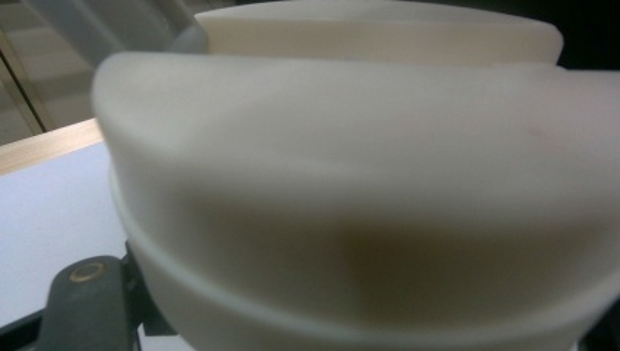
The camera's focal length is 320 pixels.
### Is point (62, 227) nearer to the point the photo was taken from than point (85, 183)?
A) Yes
B) No
A

### Which is farther from the spot the photo was taken from, point (9, 87) or point (88, 84)?
A) point (9, 87)
B) point (88, 84)
B

### Give me the depth of point (50, 72).
A) 32 centimeters
B) 59 centimeters
C) 108 centimeters
C

### Which one is more in the foreground, point (37, 27) or point (73, 239)?
A) point (73, 239)
B) point (37, 27)
A

### How far apart, point to point, are point (85, 183) and point (9, 87)?
A) 62 centimeters
B) 119 centimeters
C) 17 centimeters
D) 32 centimeters
B

### What is the Euclidean distance between point (88, 84) and point (50, 72)?
A) 17 centimeters
B) 8 centimeters
C) 25 centimeters
D) 12 centimeters
D

